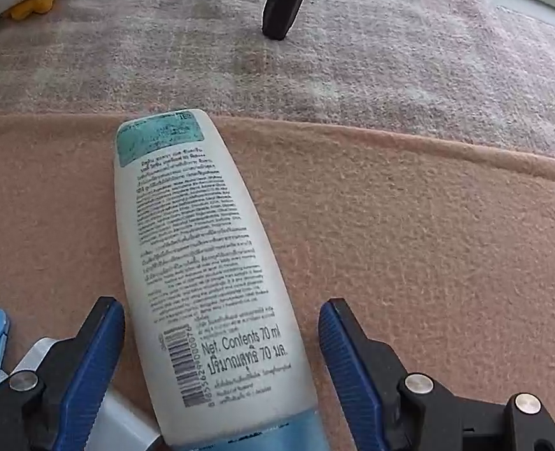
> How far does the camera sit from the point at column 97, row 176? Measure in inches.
Its depth is about 5.6 inches.
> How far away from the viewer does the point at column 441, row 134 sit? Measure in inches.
Maybe 6.7 inches.
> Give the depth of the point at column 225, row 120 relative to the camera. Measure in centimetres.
Maybe 15.7 centimetres.
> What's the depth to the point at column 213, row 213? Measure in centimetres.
Depth: 11.5 centimetres.
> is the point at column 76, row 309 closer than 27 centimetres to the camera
yep
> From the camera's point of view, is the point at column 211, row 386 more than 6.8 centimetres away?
yep
